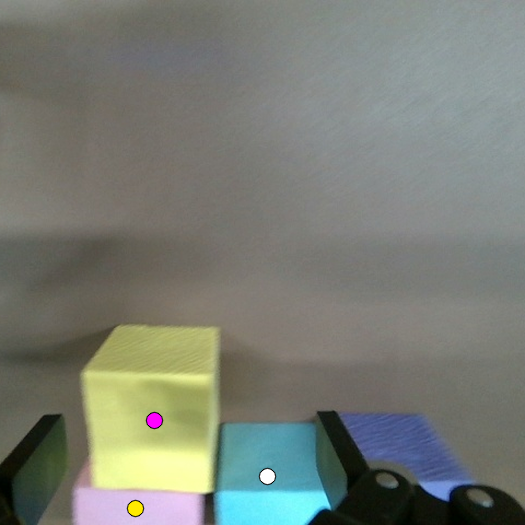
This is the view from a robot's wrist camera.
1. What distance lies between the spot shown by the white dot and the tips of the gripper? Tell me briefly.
3.2 inches.
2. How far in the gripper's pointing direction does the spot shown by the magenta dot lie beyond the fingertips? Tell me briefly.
1.4 inches from the fingertips.
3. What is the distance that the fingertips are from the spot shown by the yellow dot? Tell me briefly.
I'd put it at 3.4 inches.
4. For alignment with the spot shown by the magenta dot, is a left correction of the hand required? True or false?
true
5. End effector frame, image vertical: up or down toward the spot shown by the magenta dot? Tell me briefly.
Down, in the image.
